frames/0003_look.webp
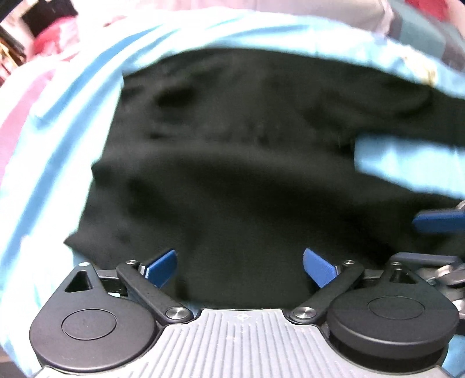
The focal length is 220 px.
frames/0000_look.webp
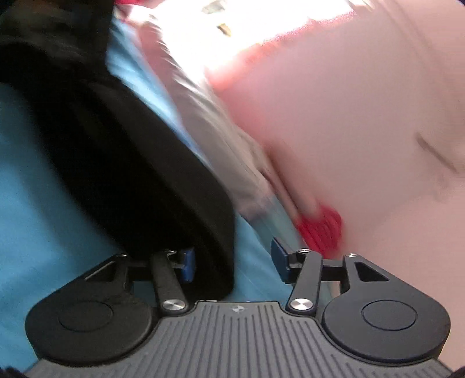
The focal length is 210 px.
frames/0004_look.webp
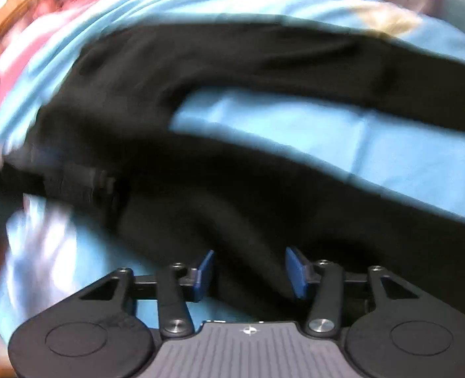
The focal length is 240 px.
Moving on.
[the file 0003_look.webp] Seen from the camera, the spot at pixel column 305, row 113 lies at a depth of 0.196 meters.
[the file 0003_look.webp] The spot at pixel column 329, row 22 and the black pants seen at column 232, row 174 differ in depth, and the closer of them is the black pants seen at column 232, row 174.
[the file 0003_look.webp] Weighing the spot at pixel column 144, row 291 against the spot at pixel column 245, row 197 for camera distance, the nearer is the spot at pixel column 144, row 291.
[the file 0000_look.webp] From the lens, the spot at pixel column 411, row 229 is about 1.035 meters away.
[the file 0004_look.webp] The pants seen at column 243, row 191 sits 0.175 meters from the camera.
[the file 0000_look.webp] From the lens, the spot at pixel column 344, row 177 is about 1.207 meters away.
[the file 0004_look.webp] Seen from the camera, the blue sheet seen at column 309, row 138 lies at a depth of 0.224 meters.
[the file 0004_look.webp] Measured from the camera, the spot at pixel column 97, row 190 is 0.184 meters away.
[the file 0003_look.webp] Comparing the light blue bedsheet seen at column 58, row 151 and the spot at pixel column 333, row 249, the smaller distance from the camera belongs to the spot at pixel column 333, row 249.
